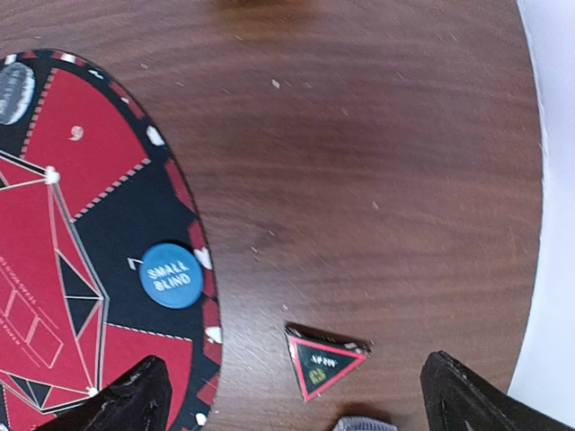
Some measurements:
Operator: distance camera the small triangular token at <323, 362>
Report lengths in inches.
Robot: The camera is 8.2 inches from the small triangular token at <323, 362>.
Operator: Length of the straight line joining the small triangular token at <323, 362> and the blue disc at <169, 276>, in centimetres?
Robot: It's about 13.0 centimetres.
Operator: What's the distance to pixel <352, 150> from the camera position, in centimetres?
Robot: Around 21.1 centimetres.
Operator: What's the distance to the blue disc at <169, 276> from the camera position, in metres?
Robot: 0.206 metres, roughly.
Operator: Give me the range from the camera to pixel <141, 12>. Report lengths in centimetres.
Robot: Around 19.9 centimetres.
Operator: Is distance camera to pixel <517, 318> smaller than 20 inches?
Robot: Yep
